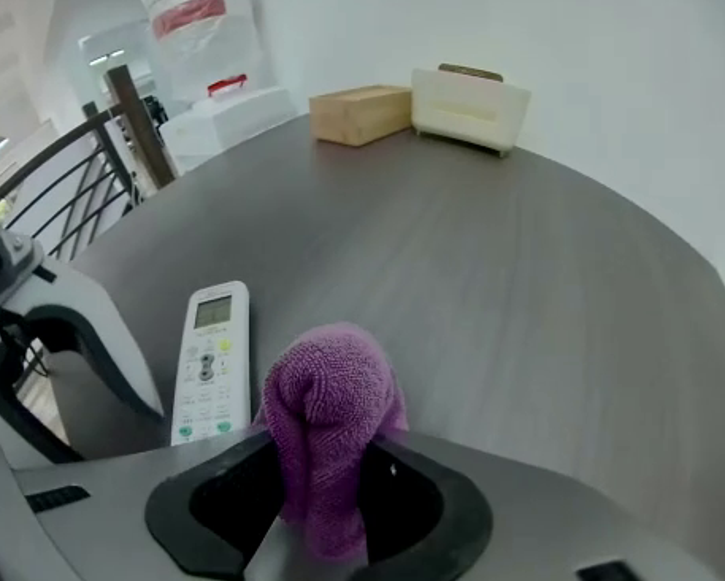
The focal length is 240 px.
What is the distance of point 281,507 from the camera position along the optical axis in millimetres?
77

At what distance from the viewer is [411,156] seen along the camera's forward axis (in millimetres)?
383

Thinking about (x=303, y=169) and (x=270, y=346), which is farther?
(x=303, y=169)

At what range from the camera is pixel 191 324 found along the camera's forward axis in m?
0.143

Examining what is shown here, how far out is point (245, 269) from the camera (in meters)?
0.211

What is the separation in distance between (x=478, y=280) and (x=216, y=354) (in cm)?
21.6

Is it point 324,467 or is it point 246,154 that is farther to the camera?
point 246,154

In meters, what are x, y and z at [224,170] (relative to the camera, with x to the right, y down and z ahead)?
(-0.249, -0.232, 0.377)

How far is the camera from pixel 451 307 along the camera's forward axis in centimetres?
18.9

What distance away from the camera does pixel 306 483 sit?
78mm

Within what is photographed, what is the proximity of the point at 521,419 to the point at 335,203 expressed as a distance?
27.5 cm

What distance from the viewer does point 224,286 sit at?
166 millimetres

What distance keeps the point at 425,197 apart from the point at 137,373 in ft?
1.073

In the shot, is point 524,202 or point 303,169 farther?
point 303,169

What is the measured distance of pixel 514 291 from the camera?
0.202m

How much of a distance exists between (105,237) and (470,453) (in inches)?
21.01

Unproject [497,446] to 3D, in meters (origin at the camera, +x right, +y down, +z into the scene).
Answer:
(0.087, 0.093, 0.124)

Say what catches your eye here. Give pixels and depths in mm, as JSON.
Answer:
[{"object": "white remote control", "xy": [214, 362], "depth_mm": 127}, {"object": "bunched purple cloth", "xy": [335, 399], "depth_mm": 77}]
